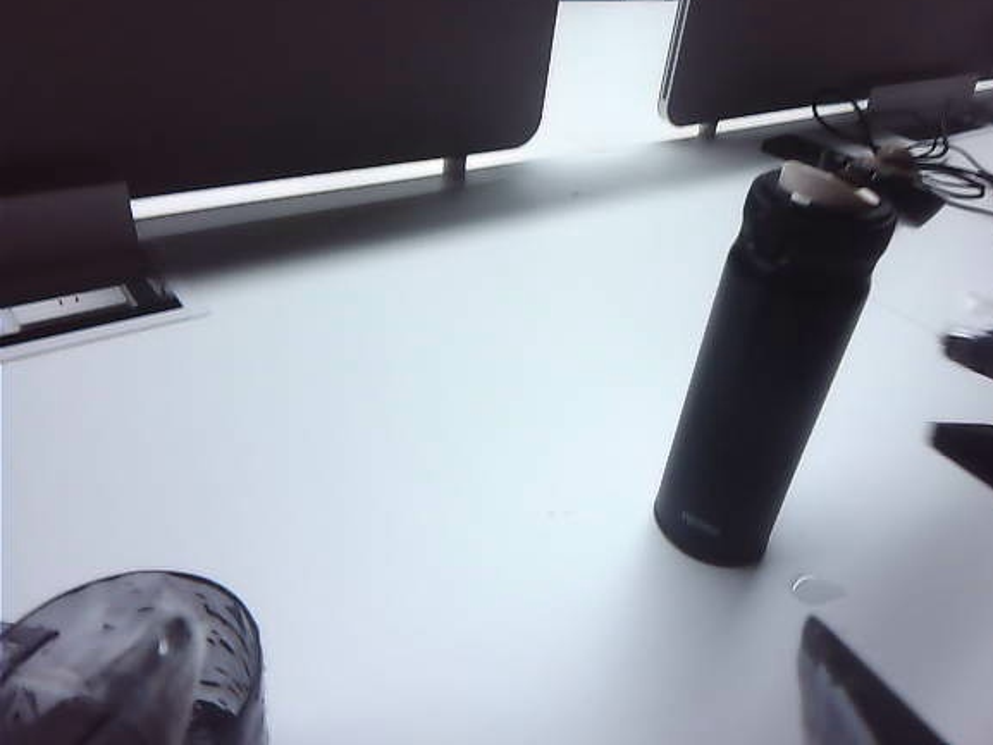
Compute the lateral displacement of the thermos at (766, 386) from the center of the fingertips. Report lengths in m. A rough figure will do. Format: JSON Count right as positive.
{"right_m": 0.10}
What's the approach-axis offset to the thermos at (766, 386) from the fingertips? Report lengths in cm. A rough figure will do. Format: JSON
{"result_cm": 24}
